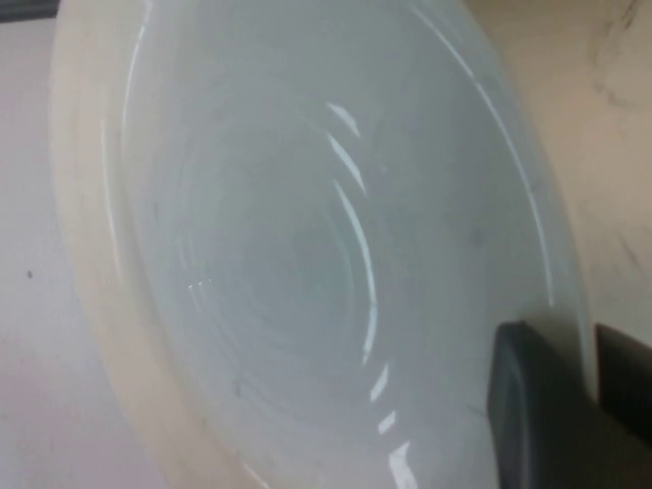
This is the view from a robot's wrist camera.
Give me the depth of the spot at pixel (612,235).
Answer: Roughly 6.0 inches from the viewpoint.
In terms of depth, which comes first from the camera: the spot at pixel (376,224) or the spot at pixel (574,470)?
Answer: The spot at pixel (574,470), it seems.
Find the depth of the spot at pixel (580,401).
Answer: 3.4 inches or so.
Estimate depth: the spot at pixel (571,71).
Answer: 6.0 inches.
